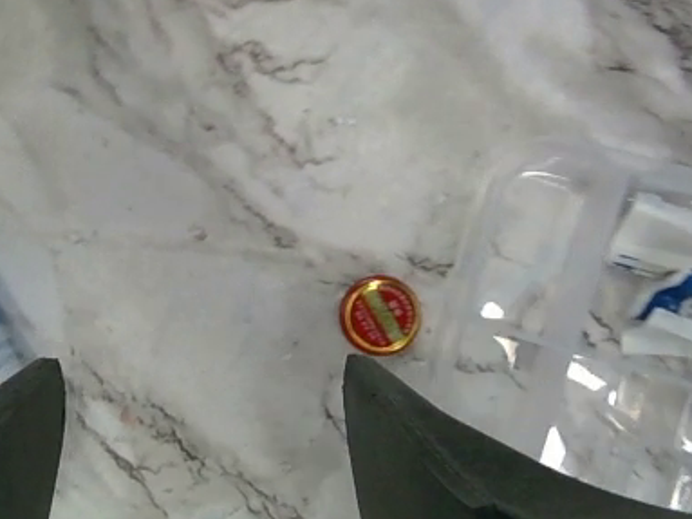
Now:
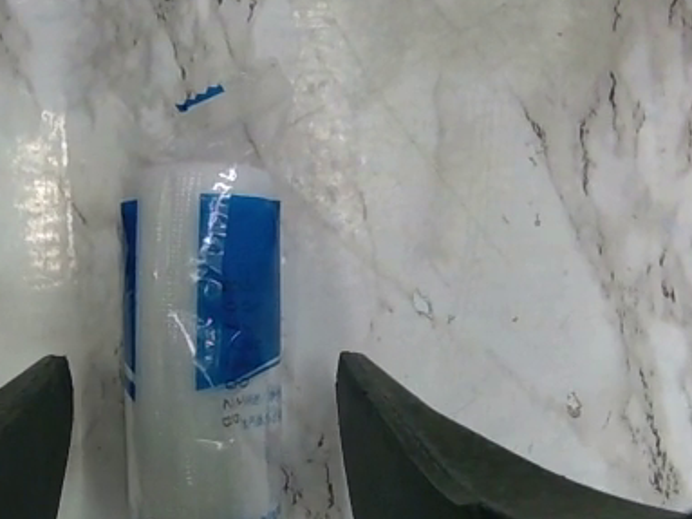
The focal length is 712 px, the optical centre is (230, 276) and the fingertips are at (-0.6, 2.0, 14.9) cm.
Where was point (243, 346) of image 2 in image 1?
out of view
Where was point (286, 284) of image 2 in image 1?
out of view
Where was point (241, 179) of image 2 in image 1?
out of view
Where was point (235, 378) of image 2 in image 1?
out of view
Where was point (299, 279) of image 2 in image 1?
out of view
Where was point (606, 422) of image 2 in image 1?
[224, 229]
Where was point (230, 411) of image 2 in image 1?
out of view
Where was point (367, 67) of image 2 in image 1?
out of view
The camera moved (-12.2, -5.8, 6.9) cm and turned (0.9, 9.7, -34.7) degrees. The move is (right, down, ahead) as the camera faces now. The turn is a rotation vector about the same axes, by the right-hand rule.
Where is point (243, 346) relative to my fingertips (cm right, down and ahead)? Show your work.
In image 1: out of view, so can't triangulate
Estimated depth ≈ 13.9 cm
Right of the camera = (x - centre x) * depth / focal length = (243 - 230) * 13.9 / 712 = 0.3 cm
Down from the camera = (y - centre y) * depth / focal length = (346 - 276) * 13.9 / 712 = 1.4 cm
Offset = (right, down, depth) - fingertips = (0.3, 1.4, 13.9) - (-0.6, 2.0, 14.9) = (0.9, -0.6, -1.0) cm
Between the fingers? maybe
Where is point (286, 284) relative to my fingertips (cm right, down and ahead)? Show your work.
In image 1: out of view, so can't triangulate
Estimated depth ≈ 16.8 cm
Right of the camera = (x - centre x) * depth / focal length = (286 - 230) * 16.8 / 712 = 1.3 cm
Down from the camera = (y - centre y) * depth / focal length = (284 - 276) * 16.8 / 712 = 0.2 cm
Offset = (right, down, depth) - fingertips = (1.3, 0.2, 16.8) - (-0.6, 2.0, 14.9) = (1.9, -1.8, 1.9) cm
Between the fingers? no
